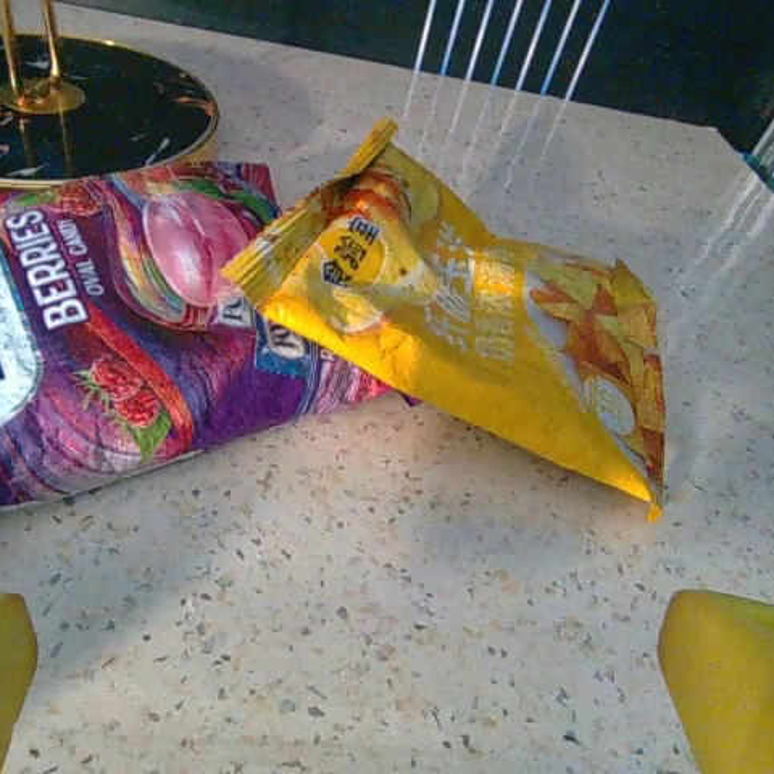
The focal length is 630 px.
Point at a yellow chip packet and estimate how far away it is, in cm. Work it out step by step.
Location: (479, 331)
Edge pixels: (298, 203), (665, 406)
Apparent span = √((665 - 298)² + (406 - 203)²) = 419 px
True span ≈ 14.0 cm
Depth = focal length · true span / apparent span = 630 · 14.0 / 419 = 21.1 cm
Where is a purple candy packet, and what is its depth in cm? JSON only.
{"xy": [12, 355], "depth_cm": 16.0}
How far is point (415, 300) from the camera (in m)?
0.19
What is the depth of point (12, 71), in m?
0.26
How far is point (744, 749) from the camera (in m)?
0.08
